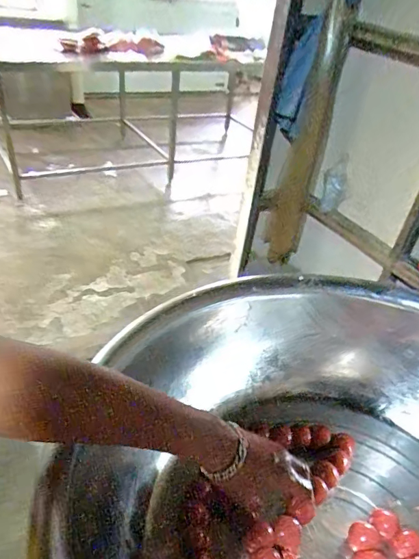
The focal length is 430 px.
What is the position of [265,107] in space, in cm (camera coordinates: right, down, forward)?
(18.6, -55.3, 154.0)

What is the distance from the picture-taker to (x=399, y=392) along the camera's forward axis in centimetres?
66.0

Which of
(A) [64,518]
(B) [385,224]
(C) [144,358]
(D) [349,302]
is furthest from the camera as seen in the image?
(B) [385,224]

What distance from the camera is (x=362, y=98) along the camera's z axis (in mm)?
1469

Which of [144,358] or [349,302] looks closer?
[144,358]

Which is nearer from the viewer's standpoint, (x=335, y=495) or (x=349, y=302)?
(x=335, y=495)

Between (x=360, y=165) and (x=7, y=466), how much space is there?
1534 mm

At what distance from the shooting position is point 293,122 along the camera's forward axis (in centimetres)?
158.3

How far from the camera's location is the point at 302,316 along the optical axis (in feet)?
2.17

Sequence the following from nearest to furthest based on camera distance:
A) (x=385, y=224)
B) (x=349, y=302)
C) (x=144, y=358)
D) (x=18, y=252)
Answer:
(x=144, y=358)
(x=349, y=302)
(x=385, y=224)
(x=18, y=252)

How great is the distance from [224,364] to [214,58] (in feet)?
7.75

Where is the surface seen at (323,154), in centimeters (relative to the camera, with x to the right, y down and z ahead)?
(41.6, -43.8, 167.2)

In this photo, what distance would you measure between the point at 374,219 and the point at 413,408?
1.02 metres

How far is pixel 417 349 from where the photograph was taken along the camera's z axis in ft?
2.12

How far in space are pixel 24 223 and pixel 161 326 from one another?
213.9 centimetres

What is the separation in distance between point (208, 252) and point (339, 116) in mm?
1010

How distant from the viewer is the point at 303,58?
1.44 metres

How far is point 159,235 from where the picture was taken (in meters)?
2.41

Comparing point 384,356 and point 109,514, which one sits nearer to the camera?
point 109,514

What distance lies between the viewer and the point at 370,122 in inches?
58.98

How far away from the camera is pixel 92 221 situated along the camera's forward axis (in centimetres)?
258.4

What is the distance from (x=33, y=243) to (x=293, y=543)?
2.18 m

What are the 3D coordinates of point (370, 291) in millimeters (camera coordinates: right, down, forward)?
(240, 23, 648)
